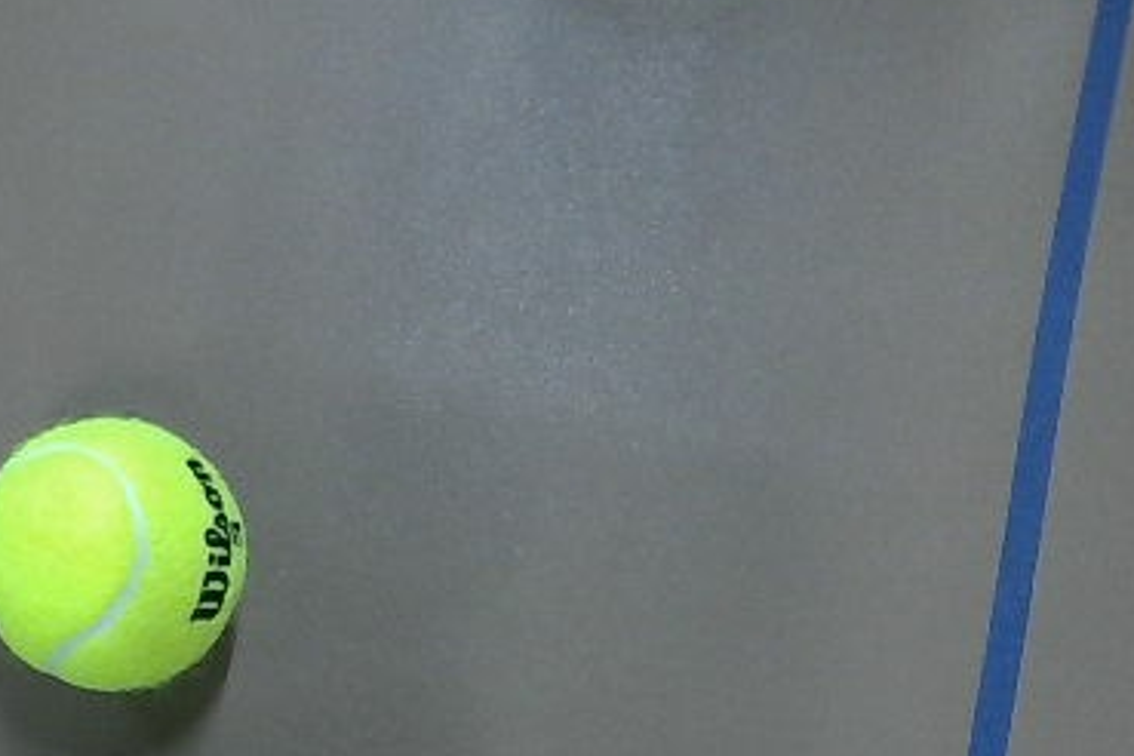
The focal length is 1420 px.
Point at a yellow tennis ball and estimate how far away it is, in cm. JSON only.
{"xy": [109, 542], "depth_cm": 33.3}
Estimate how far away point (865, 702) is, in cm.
38.7
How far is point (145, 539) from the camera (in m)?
0.335
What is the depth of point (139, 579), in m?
0.335
